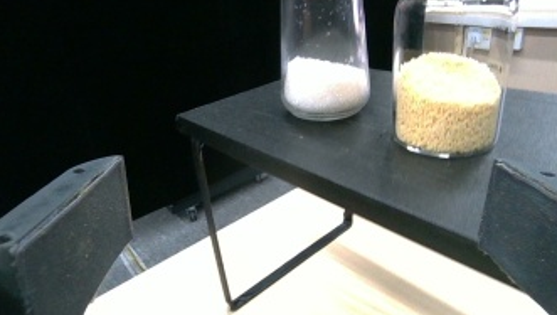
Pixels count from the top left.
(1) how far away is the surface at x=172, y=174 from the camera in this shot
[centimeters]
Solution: 138.8 centimeters
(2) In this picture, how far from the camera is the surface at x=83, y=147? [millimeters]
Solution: 1147 millimeters
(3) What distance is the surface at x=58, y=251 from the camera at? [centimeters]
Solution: 6.6 centimeters
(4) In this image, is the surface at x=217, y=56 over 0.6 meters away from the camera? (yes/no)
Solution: yes
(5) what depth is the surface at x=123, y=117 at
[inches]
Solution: 47.1 inches
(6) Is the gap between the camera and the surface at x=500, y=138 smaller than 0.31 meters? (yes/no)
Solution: yes
